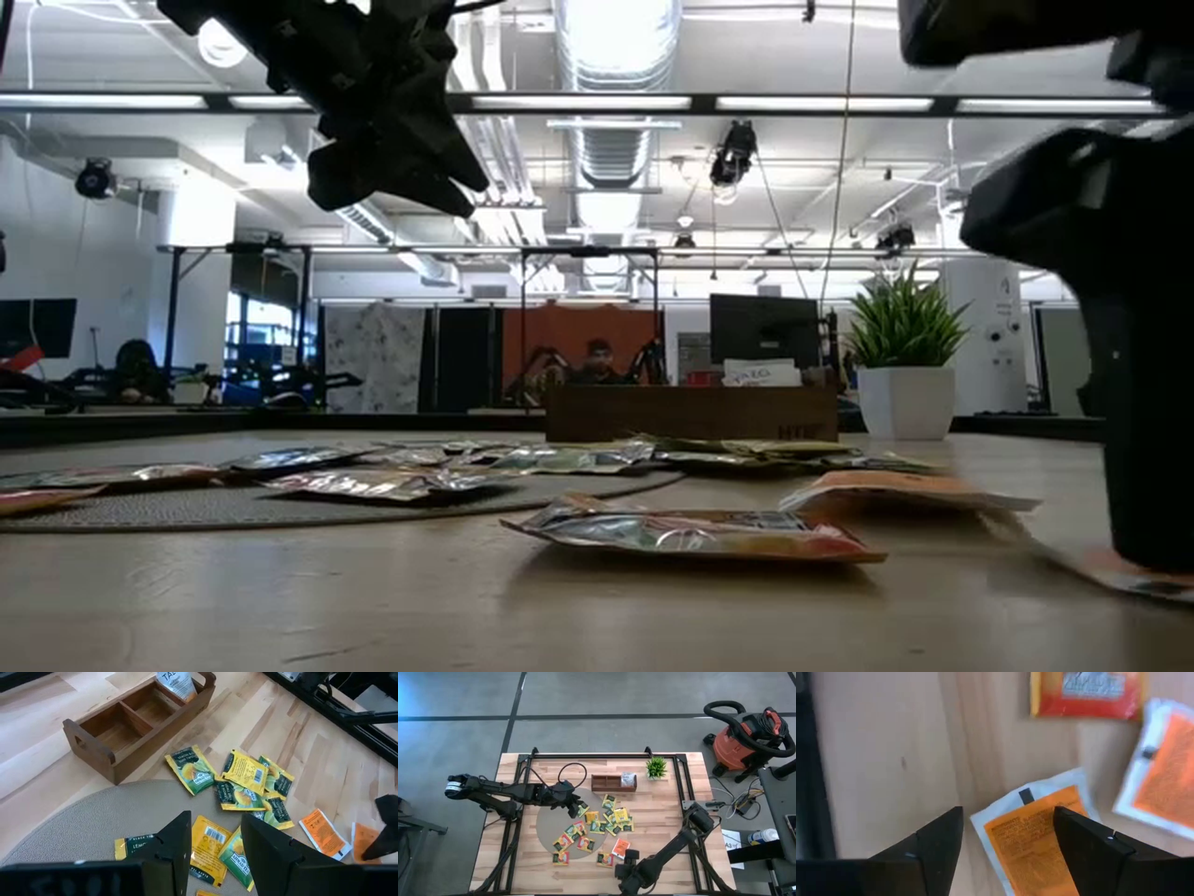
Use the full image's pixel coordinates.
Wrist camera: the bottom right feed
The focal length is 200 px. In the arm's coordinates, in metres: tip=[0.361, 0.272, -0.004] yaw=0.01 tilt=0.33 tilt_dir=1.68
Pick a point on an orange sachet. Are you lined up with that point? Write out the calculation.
Orange sachet: pixel (1035, 843)
Where the gripper would land: (1013, 818)
Gap right in the image ≈ 0.012 m
Gap up in the image ≈ -0.012 m
Image right, in the arm's axes = (cos(yaw), sin(yaw)) = (cos(0.01), sin(0.01)) = (1.000, 0.010)
Image up, in the arm's axes = (-sin(yaw), cos(yaw)) = (-0.010, 1.000)
Move = gap right × image right + gap up × image up = 0.012 × (1.000, 0.010) + (-0.012) × (-0.010, 1.000) = (0.012, -0.012) m
New position = tip + move = (0.361, 0.272) + (0.012, -0.012) = (0.373, 0.260) m
Length of the move = √(0.012² + (-0.012)²) = 0.017 m
Lined up (within 0.02 m)? 0.017 < 0.02, so yes
